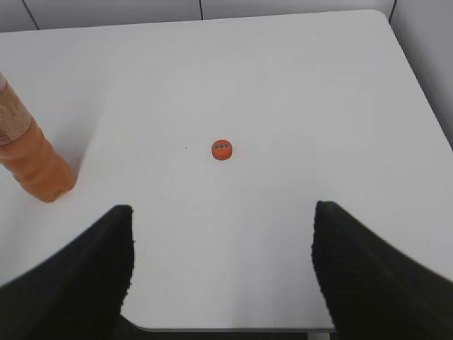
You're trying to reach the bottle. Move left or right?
left
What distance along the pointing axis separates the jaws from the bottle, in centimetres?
about 28.9 centimetres
